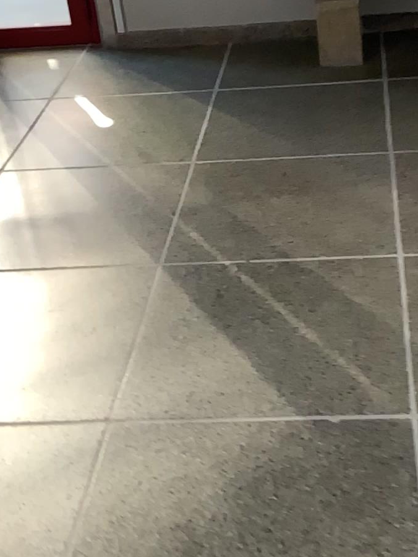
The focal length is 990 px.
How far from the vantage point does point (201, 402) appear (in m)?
2.33

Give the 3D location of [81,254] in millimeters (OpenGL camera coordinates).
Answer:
(-379, 72, -2974)

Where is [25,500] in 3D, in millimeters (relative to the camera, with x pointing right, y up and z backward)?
(-380, -459, -2131)

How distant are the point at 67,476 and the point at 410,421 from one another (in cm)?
75

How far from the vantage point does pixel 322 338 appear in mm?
2483

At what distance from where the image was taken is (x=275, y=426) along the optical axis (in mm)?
2233

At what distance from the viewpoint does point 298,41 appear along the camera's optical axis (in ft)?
14.1

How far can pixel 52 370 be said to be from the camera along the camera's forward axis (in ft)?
8.21

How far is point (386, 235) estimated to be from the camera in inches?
113

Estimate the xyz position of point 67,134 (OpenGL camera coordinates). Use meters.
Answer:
(-0.54, 0.55, -3.78)

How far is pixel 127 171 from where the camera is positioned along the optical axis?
3432mm

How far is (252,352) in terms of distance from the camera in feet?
8.11

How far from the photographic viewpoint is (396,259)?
275cm
